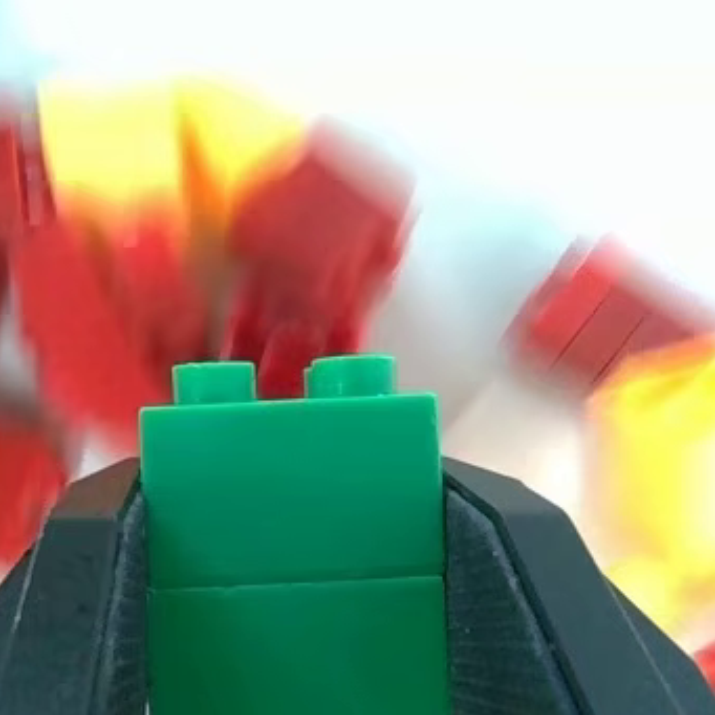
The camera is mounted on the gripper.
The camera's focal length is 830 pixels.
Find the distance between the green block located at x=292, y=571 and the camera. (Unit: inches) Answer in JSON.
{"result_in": 3.4}
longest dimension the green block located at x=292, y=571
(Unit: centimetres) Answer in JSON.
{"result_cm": 3.1}
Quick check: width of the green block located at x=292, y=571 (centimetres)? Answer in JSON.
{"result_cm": 1.9}
